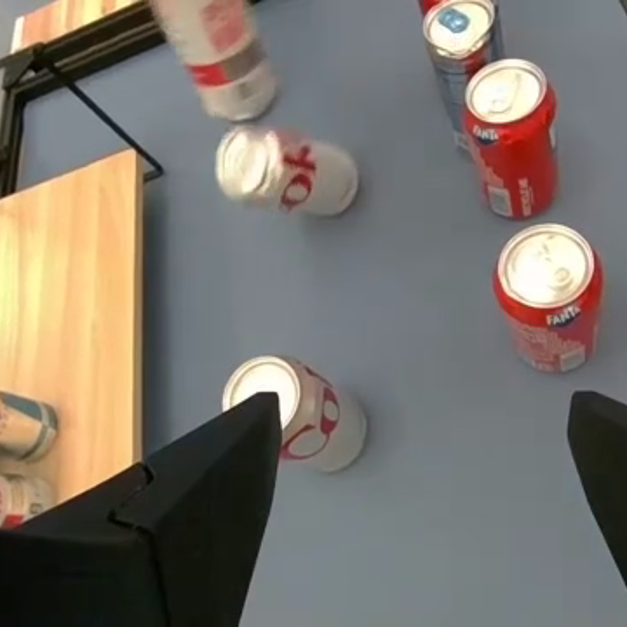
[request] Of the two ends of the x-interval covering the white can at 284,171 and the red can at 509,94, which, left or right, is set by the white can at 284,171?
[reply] left
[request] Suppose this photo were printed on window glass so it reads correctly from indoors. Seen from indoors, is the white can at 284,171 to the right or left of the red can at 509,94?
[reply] left
